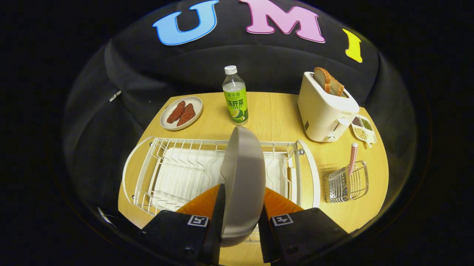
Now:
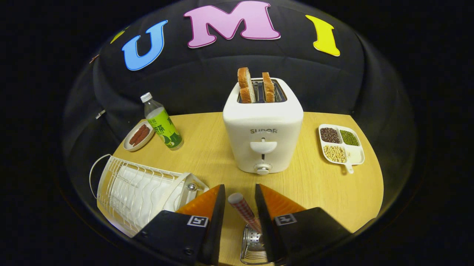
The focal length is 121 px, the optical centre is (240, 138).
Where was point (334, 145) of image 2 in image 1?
[358, 128]
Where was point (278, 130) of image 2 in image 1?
[351, 114]
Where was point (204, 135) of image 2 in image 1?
[267, 112]
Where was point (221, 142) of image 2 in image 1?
[286, 118]
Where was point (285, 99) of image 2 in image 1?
[347, 95]
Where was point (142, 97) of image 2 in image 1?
[228, 68]
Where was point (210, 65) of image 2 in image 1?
[266, 51]
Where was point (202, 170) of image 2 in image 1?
[281, 141]
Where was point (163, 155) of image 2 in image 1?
[229, 130]
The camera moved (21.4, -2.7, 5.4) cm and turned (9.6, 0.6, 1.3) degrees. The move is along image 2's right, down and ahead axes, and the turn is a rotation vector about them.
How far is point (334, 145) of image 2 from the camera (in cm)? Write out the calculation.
Same point in image 1: (358, 128)
Lens distortion: too large to triangulate
Depth ≈ 25.7 cm
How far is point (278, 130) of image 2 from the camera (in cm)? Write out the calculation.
Same point in image 1: (351, 114)
Lens distortion: too large to triangulate
Depth ≈ 15.6 cm
